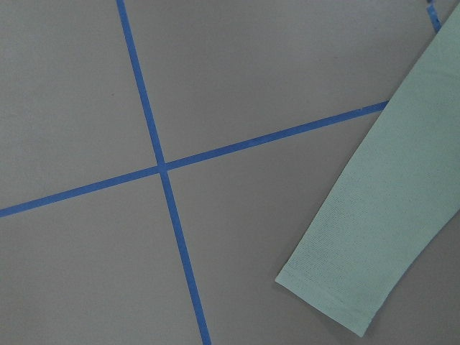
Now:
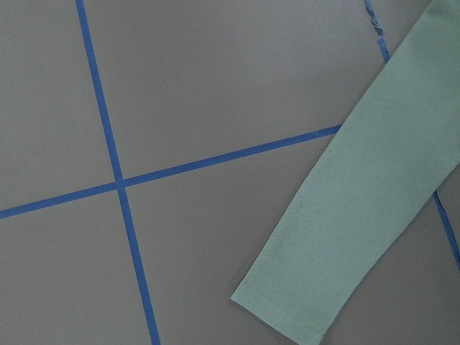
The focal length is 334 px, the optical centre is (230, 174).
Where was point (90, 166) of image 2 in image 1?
[133, 150]
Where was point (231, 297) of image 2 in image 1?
[276, 280]
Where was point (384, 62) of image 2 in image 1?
[435, 31]
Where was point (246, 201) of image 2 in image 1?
[289, 183]
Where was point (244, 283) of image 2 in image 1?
[288, 265]
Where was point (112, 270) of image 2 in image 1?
[157, 252]
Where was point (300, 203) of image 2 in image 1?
[345, 184]
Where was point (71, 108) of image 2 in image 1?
[112, 93]
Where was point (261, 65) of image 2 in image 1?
[301, 42]
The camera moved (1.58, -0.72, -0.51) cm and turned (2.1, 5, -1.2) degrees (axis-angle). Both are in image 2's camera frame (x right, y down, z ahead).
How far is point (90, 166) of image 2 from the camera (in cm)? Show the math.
In image 1: (133, 150)
Lens distortion: small
Without the rotation = (133, 150) rotated by (-2.1, -5, 1.2) degrees = (101, 159)
Disparity in x = 101 - 90 = 11 px
Pixels from centre = 101 - 230 = -129 px
Depth = (focal length * move right - pixels from centre * move ahead) / disparity = (334 * 1.58 - (-129) * (-0.51)) / 11 = (527.72 - 65.79) / 11 = 461.93 / 11 = 42.0 cm
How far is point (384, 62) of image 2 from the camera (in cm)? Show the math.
In image 1: (435, 31)
Lens distortion: small
Without the rotation = (435, 31) rotated by (-2.1, -5, 1.2) degrees = (397, 55)
Disparity in x = 397 - 384 = 13 px
Pixels from centre = 397 - 230 = 167 px
Depth = (focal length * move right - pixels from centre * move ahead) / disparity = (334 * 1.58 - 167 * (-0.51)) / 13 = (527.72 - (-85.17)) / 13 = 612.89 / 13 = 47.1 cm
